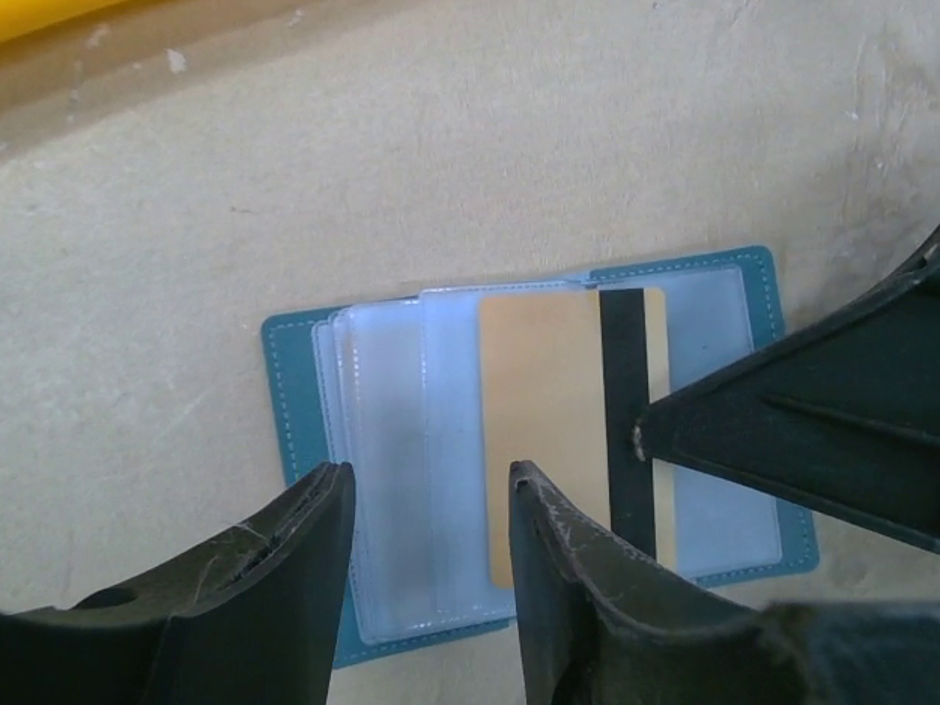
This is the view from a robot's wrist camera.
Relative to the jaws, the side-to-side position of the teal card holder at pixel column 294, row 391 is 4cm to the left.
For the fingers to line up with the tan-gold credit card at pixel column 540, row 429, the hand should shift 3cm to the right.
The approach-axis offset between the TCP and the tan-gold credit card at pixel column 540, row 429 is 3cm.
Only counting the approach direction, the teal card holder at pixel column 294, row 391 is forward of the fingertip plane by 4cm.
